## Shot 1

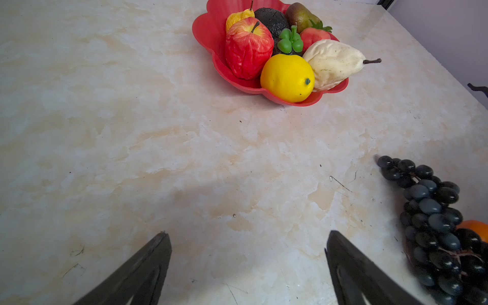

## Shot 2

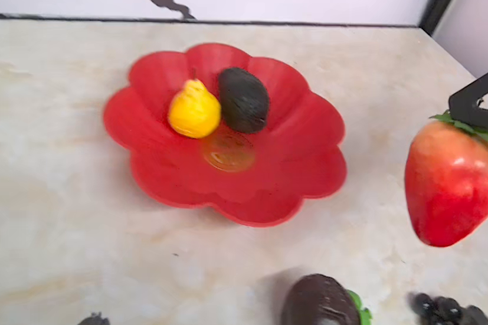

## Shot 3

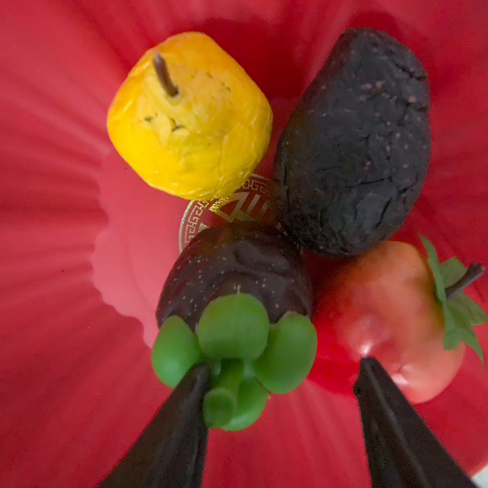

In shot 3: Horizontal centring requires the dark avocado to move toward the left.
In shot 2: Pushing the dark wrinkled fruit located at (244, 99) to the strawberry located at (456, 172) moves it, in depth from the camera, closer
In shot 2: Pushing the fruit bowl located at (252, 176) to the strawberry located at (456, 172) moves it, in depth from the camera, closer
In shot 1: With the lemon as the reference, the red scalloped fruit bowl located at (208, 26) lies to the left in the picture.
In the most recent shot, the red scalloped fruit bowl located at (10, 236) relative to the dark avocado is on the left.
